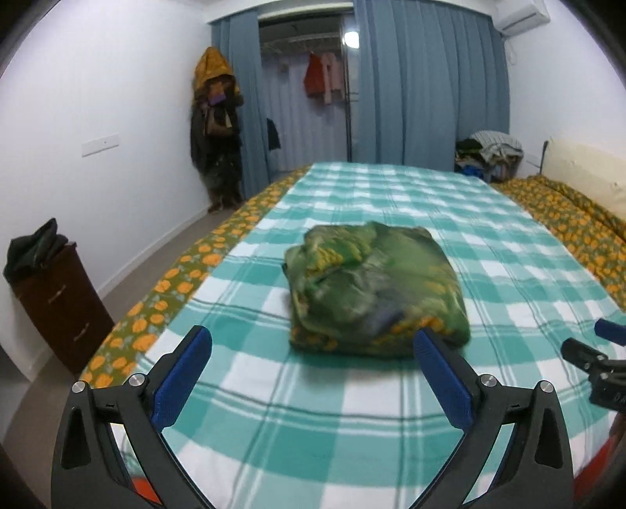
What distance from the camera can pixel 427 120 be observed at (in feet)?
5.887

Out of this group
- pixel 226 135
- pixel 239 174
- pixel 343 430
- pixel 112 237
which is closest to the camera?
pixel 343 430

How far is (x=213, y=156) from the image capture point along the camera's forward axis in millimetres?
2030

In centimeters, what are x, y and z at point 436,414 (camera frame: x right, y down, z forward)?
(14.3, 17.9, 21.1)

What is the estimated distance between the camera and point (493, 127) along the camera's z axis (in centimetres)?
173.2

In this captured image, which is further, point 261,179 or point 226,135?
point 261,179

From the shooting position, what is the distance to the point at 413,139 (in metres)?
1.959

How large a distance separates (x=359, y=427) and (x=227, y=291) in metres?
0.329

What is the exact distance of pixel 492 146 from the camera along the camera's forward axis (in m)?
1.628

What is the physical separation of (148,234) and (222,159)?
978 mm

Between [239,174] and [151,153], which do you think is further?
[239,174]

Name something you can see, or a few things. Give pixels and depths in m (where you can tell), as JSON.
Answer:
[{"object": "dark wooden cabinet", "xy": [59, 305]}, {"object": "teal-and-white checked bed cover", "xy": [274, 411], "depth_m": 0.234}]

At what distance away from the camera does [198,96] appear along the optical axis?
1636mm

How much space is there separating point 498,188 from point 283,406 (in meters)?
1.614

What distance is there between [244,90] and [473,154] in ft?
7.654

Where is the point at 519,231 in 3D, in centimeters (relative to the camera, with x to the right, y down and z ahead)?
(76.6, -10.3, 64.9)

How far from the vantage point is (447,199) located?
0.932m

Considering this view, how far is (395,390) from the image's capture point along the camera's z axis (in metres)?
0.250
